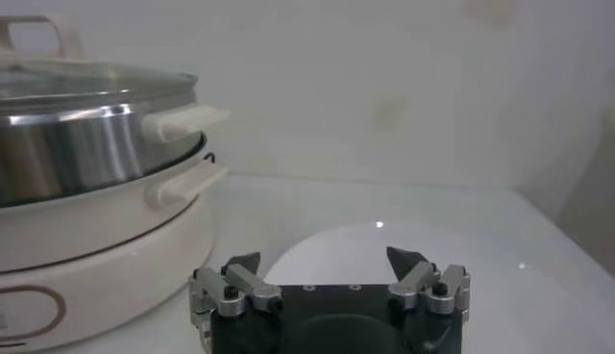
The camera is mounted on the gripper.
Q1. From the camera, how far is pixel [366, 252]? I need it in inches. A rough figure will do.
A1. Estimated at 16 in.

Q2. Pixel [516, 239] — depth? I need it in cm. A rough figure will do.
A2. About 45 cm from the camera.

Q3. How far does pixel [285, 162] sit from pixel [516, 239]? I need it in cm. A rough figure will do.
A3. Close to 41 cm.

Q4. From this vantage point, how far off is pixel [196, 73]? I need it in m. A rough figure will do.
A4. It's roughly 0.59 m from the lens.

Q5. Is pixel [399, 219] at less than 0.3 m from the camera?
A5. no

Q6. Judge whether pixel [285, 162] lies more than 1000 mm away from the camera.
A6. no

